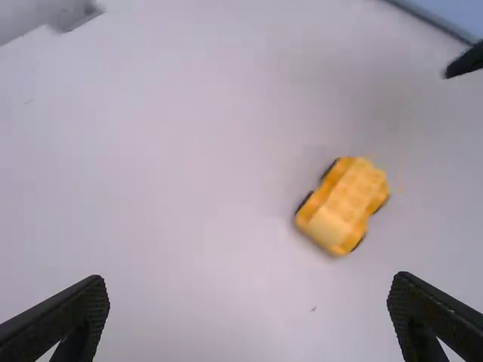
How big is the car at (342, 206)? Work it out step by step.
Real size ≈ 8.8 cm
Opposite edges: (315, 242), (374, 166)
Size in the image = √((374 − 315)² + (242 − 166)²) = 96 px
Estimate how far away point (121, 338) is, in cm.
22.4
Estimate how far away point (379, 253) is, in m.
0.276
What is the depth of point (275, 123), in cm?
32.9
